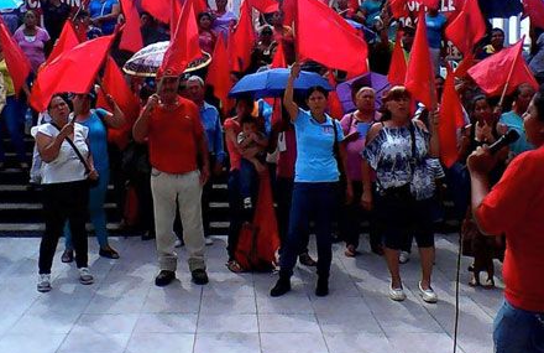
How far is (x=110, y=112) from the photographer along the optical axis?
835 centimetres

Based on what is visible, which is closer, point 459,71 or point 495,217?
point 495,217

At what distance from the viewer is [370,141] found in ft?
22.5

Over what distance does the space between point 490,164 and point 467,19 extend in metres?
6.87

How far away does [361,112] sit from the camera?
26.0 ft

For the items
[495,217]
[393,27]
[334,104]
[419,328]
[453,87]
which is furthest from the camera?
[393,27]

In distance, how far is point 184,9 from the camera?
6.72 m

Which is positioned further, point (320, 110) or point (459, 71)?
point (459, 71)

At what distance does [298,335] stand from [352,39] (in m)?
2.42

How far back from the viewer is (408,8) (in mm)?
13672

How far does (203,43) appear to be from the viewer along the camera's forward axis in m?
11.4

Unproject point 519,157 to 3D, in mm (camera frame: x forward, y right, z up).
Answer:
(2959, 924, 69)

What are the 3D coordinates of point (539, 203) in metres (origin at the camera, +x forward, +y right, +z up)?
(2.91, 0.98, -0.10)

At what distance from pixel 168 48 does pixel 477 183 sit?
13.1 ft

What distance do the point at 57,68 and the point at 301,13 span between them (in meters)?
2.10

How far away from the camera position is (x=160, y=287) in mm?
7173

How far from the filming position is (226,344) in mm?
5623

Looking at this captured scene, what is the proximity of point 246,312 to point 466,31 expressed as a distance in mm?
4939

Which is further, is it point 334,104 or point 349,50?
point 334,104

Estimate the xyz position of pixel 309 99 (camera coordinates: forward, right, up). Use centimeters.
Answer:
(679, 32, 66)

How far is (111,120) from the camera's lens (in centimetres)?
787

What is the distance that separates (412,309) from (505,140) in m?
3.69

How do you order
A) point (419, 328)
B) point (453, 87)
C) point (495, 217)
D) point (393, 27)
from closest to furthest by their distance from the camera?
point (495, 217), point (419, 328), point (453, 87), point (393, 27)
